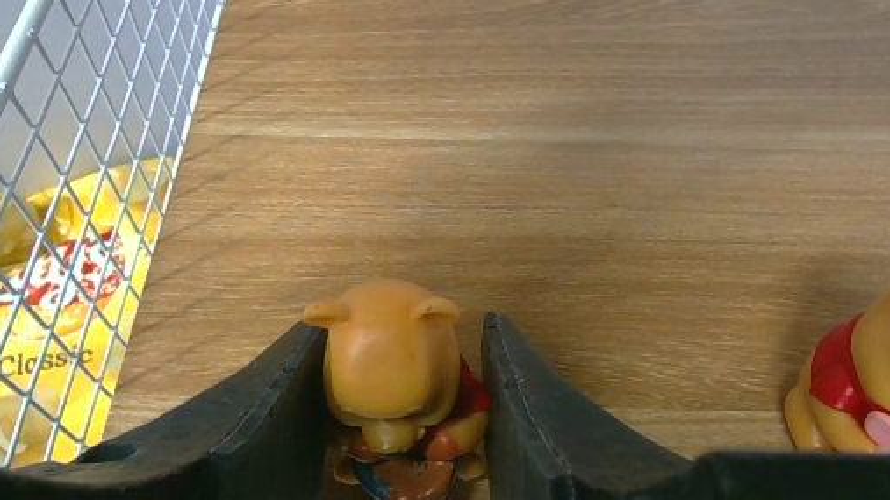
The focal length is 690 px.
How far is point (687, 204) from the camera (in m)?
0.180
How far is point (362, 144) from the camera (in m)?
0.190
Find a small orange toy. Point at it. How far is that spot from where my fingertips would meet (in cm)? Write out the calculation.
Where the fingertips would meet: at (407, 331), depth ≈ 14.9 cm
Small orange toy: at (408, 402), depth ≈ 11.1 cm
Ahead = object depth - fingertip depth = 11.1 - 14.9 = -3.8 cm
Right of the fingertips ≈ 0.1 cm
Down from the fingertips ≈ 0.7 cm
Straight-line distance = sqrt(ahead^2 + right^2 + down^2) = sqrt((-3.8)^2 + 0.1^2 + 0.7^2) = 3.9 cm
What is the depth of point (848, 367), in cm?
12.9
